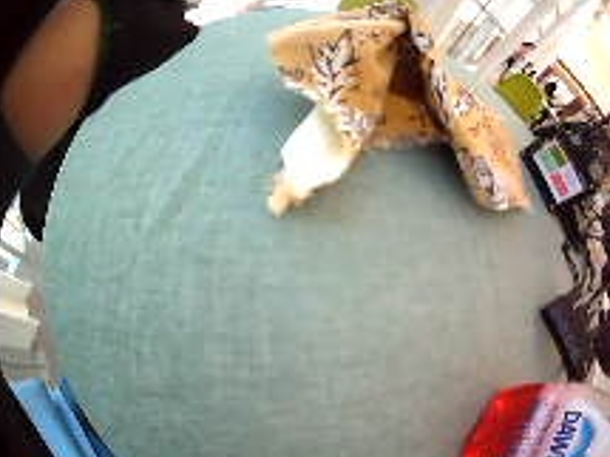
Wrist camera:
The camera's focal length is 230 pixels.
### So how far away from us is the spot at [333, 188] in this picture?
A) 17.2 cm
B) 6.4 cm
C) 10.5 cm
A

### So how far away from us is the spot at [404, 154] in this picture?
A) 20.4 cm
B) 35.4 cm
A

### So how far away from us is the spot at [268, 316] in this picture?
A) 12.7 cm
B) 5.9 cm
A

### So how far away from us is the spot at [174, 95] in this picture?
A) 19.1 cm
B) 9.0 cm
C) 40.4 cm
A

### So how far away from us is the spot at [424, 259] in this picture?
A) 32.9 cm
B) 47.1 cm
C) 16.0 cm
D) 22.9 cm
C

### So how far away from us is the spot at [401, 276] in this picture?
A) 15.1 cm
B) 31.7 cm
A

